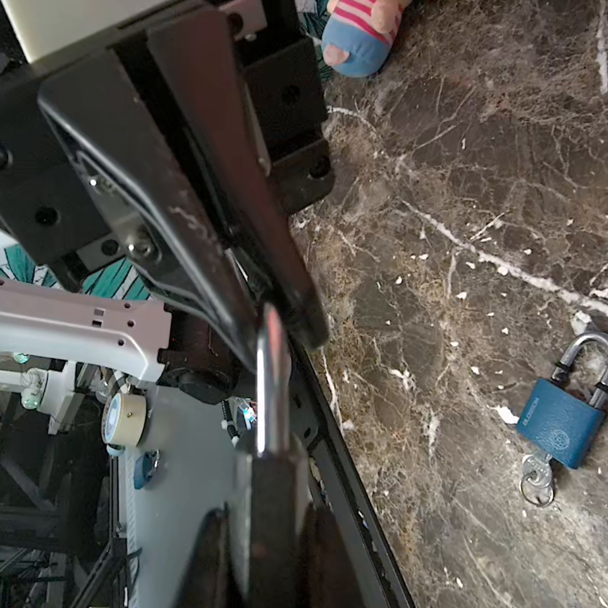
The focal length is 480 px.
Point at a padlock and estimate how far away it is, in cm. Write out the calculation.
Pixel: (561, 423)
Edge pixels: (544, 451), (604, 333)
Size in the image = √((604 - 544)² + (451 - 333)²) = 132 px
True size ≈ 7.2 cm
Distance = focal length · true size / size in the image = 480 · 7.2 / 132 = 26.2 cm
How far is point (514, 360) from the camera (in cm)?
32.2
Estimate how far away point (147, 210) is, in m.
0.095
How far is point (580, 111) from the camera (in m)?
0.331
